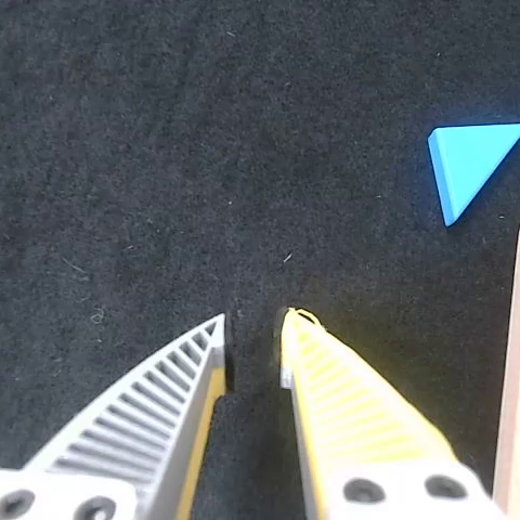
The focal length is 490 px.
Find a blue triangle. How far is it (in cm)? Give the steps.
Position in the image: (471, 161)
Edges: (431, 132), (489, 177)
Size in pixels = sqrt((489 - 431)^2 + (177 - 132)^2) = 73 px
Real size: about 2.5 cm
Distance from the camera = focal length * real size / size in pixels = 490 * 2.5 / 73 = 16.8 cm
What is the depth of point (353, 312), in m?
0.158
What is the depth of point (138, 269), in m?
0.160
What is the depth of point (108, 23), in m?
0.188
